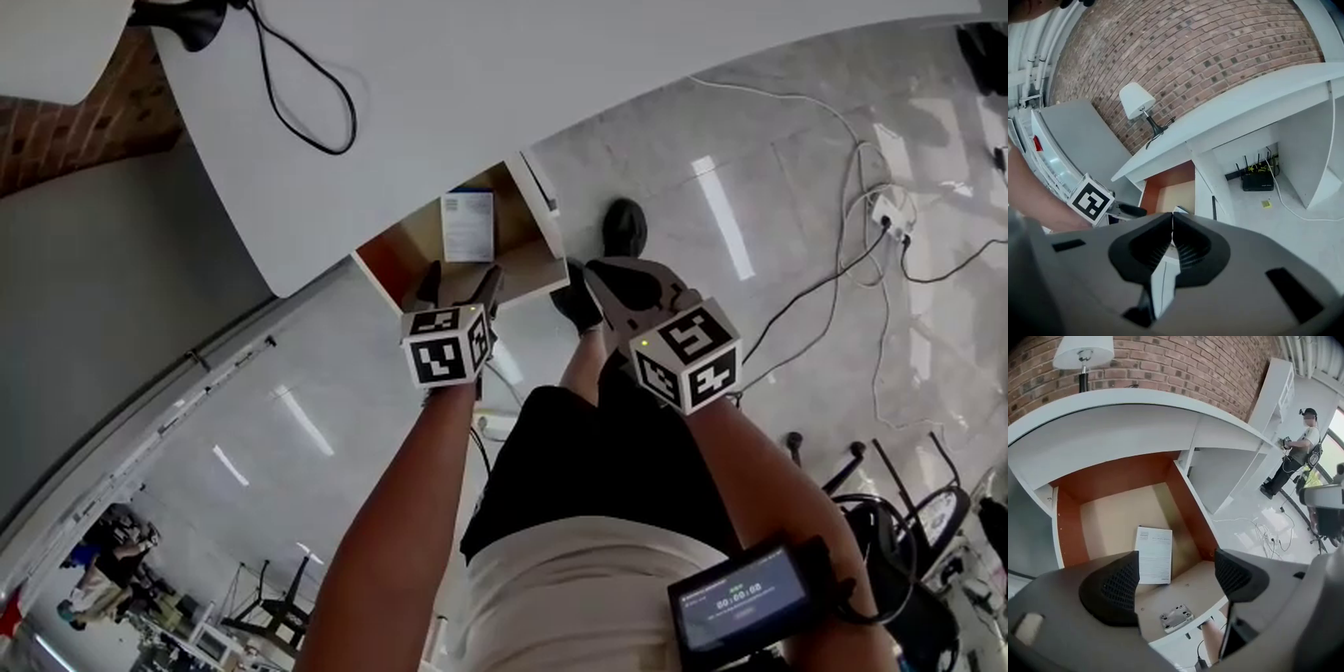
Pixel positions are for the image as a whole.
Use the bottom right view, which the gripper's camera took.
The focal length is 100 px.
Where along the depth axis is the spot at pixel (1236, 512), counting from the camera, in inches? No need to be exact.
39 inches.
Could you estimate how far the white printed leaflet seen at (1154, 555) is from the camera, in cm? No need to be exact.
21 centimeters.
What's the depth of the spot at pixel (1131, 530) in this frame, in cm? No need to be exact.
24 centimeters.
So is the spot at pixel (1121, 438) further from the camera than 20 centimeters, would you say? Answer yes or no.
No.
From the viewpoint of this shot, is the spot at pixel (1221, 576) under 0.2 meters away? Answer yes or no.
Yes.
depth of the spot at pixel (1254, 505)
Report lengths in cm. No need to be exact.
116 centimeters.
